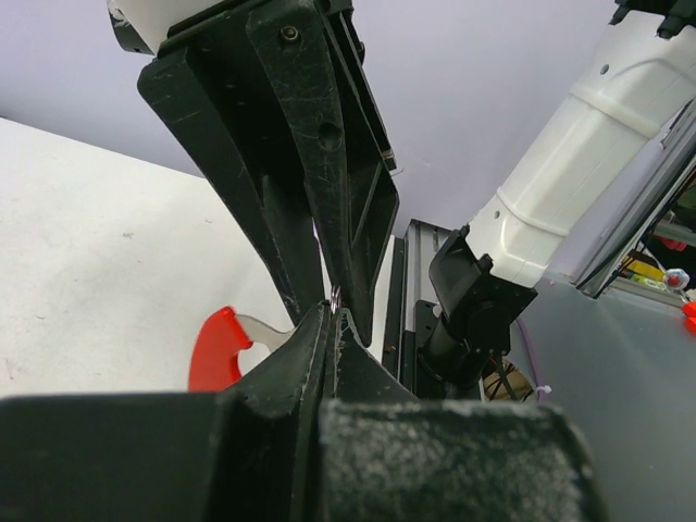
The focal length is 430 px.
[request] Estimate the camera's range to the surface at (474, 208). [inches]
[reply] approximately 26.4in
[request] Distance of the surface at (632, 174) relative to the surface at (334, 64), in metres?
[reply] approximately 0.603m
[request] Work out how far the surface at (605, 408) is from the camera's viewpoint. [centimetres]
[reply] approximately 47.3cm
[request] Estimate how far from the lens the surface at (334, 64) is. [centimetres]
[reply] approximately 15.2cm
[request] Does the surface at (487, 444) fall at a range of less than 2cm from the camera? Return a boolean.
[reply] false
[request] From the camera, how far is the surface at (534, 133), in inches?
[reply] approximately 23.4in
